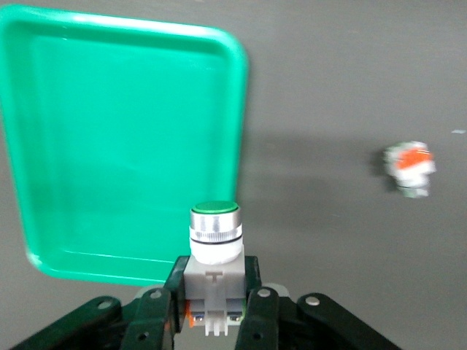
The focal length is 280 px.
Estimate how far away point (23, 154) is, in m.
0.33
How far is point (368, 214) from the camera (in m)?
0.38
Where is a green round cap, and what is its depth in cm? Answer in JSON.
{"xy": [217, 207], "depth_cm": 15.4}
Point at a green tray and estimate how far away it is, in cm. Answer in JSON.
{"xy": [122, 107], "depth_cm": 33.3}
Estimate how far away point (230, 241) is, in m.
0.15
